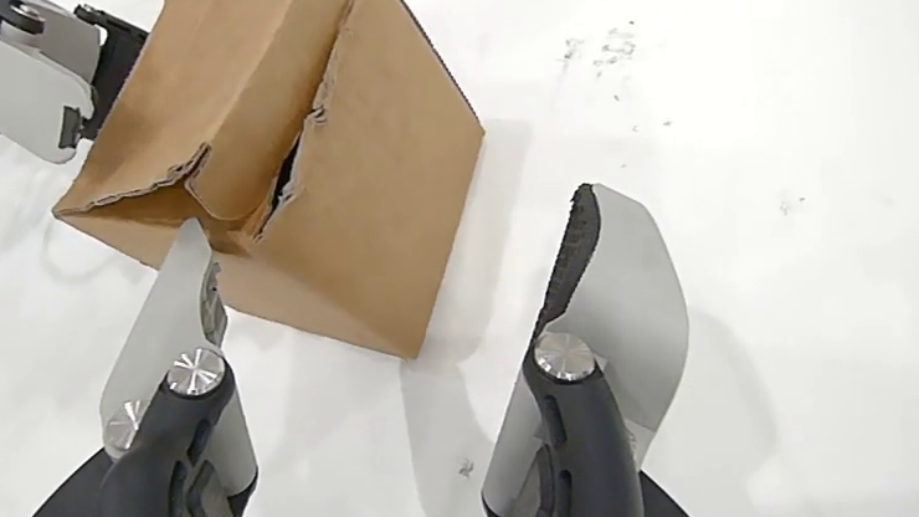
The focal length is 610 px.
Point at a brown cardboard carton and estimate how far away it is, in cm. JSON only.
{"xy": [289, 111], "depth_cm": 13.4}
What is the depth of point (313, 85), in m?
0.14
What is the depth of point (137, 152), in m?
0.14
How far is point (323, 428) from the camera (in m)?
0.19
